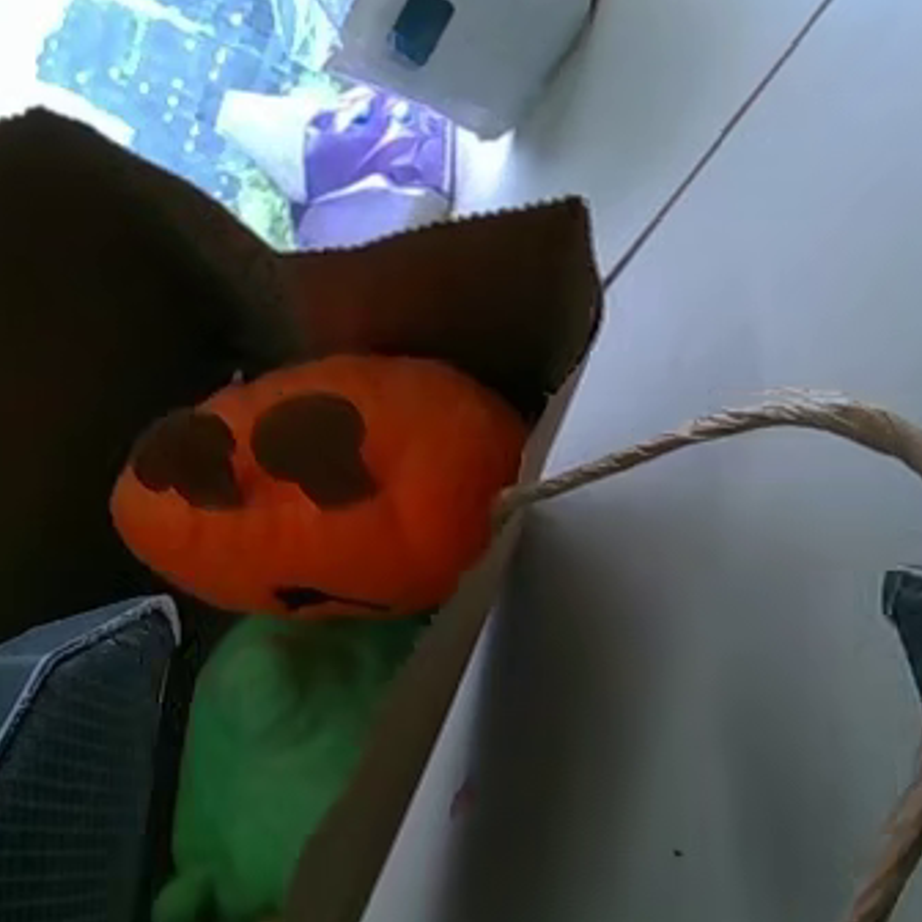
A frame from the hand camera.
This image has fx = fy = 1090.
(1) Picture a shutter sliding up over the image from the bottom. Which gets covered first: the green plush or the orange plush toy?
Solution: the green plush
(2) Sorting detections by x descending, would the green plush come before or after an object sitting exactly at the image centre?
Solution: after
